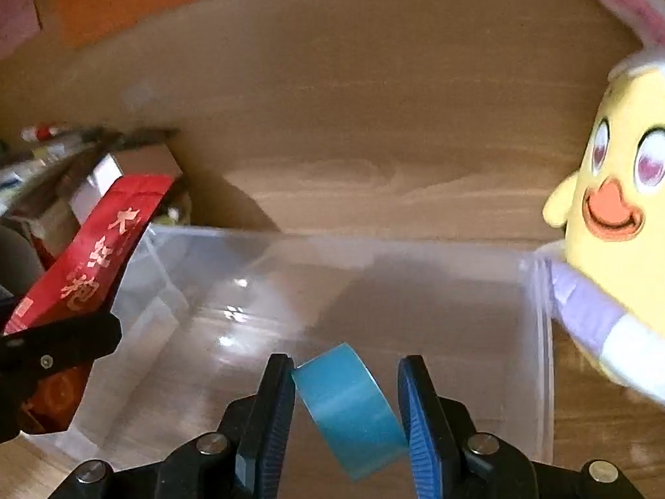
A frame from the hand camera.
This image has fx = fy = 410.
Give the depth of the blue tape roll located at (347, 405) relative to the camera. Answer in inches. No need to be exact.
It's 4 inches away.
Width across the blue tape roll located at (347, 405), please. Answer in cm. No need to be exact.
2 centimetres, roughly.
